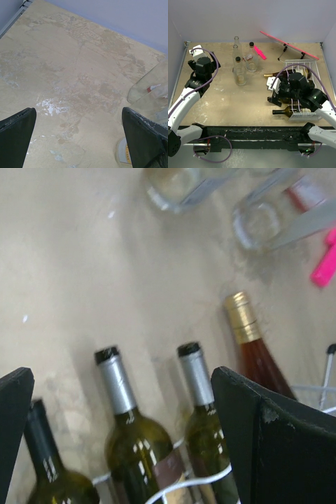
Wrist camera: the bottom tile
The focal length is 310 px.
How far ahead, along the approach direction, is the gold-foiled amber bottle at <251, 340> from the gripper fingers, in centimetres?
14.8 cm.
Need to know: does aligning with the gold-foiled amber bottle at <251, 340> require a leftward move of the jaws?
No.
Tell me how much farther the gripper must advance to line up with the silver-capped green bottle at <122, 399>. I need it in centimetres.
6.7 cm.
